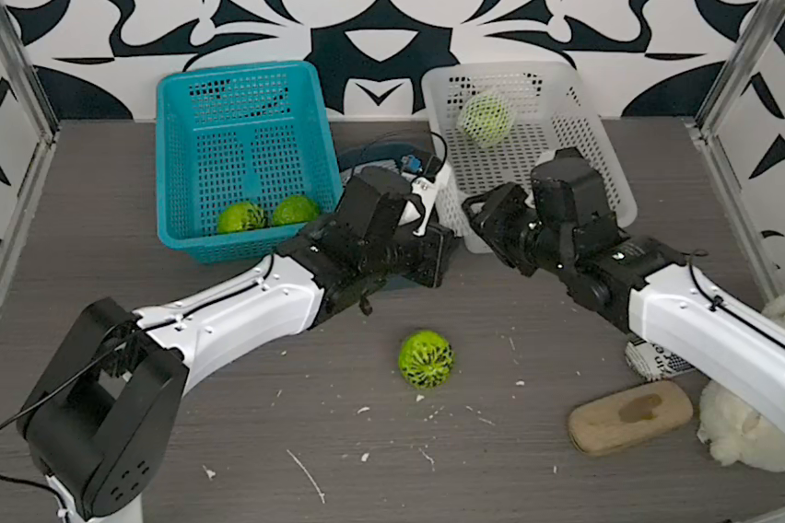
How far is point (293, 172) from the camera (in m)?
1.156
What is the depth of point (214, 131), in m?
1.204
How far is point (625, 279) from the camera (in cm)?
59.9
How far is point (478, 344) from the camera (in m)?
0.967
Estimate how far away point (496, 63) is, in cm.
117.6
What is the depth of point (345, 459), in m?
0.868
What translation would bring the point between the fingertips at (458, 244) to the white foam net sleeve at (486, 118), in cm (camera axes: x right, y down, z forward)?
8.5, -18.5, 25.9
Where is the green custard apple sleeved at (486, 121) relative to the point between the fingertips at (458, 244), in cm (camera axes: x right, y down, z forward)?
8.5, -18.1, 26.2
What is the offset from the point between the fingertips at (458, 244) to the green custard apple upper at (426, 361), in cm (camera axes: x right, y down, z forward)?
-3.9, 14.8, 1.1
